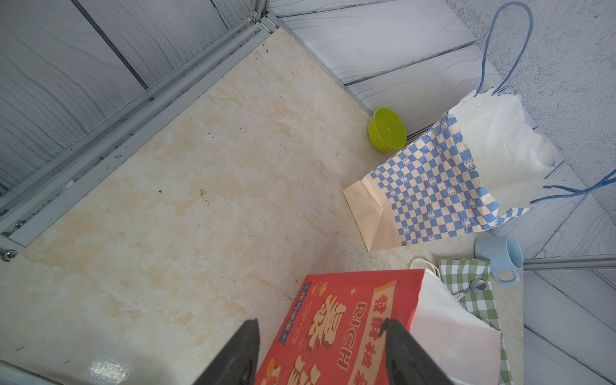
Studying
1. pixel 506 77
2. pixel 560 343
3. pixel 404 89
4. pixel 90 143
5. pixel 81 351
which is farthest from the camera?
pixel 560 343

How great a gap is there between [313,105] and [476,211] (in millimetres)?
398

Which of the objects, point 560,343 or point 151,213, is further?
point 560,343

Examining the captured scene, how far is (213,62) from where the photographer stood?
0.44 m

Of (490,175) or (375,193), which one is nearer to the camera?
(375,193)

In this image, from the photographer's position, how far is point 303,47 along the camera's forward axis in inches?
21.93

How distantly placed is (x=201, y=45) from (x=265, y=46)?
0.14m

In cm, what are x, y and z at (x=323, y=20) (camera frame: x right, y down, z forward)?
(1.8, -39.6, 49.3)

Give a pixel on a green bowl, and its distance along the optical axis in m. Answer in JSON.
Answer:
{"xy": [387, 130], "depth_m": 0.588}

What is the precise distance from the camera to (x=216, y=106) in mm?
412

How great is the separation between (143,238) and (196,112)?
221 millimetres

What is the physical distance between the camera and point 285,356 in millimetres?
300

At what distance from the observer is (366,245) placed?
1.574 feet

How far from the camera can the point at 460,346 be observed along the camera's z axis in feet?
0.62

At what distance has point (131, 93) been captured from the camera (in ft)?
1.15

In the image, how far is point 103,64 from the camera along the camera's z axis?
0.944 ft

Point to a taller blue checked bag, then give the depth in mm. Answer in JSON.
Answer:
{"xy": [433, 190], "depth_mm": 326}

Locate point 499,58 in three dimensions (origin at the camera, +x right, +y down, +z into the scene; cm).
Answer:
(36.0, -26.8, 42.1)

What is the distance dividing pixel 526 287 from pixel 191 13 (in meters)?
1.19
